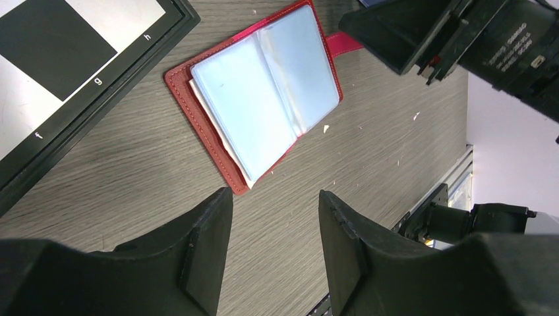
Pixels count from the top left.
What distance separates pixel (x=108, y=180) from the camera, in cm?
I'd estimate 16.4 cm.
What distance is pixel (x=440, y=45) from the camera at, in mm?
Looks like 218 mm.
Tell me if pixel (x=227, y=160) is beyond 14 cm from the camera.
Yes
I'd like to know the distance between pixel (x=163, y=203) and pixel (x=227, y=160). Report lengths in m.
~0.054 m
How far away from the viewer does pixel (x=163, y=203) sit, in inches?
Close to 7.4 in.
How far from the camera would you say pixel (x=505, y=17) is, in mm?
That's 194 mm.
